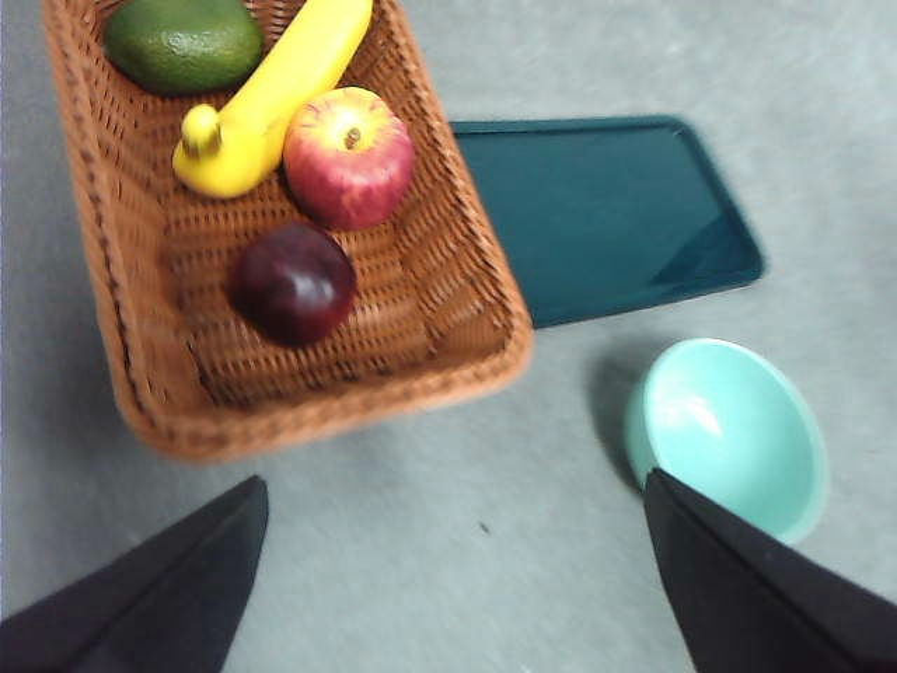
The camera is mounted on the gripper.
Compute the offset of the plum from the fingertips (where they meet when closed) in the camera frame, x forward, y left, z up, in centimeters.
(17.2, 7.8, 5.4)
Determine where the banana lies with respect to the gripper's fingertips, reporting x, y, z in centimeters with camera axes x forward, y left, z up.
(22.4, 10.2, 16.3)
How far is the red apple from the closed-fingertip point along each camera axis (x forward, y left, z up)? Report x, y, z in centimeters, measured from the fingertips.
(20.4, 5.8, 12.2)
Vector, fingertips to the green avocado, camera axes x forward, y left, z up, centimeters.
(22.0, 14.9, 18.8)
